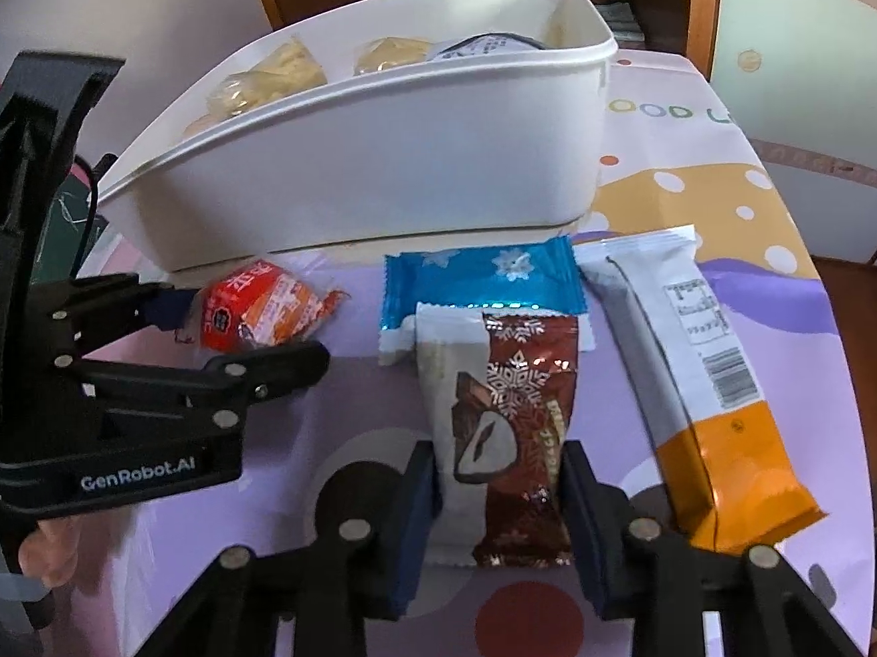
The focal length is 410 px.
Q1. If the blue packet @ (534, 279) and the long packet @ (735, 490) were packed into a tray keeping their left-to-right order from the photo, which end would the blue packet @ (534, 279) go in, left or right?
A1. left

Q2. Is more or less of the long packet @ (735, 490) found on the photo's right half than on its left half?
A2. more

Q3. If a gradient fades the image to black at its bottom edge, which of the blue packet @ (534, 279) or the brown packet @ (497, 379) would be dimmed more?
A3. the brown packet

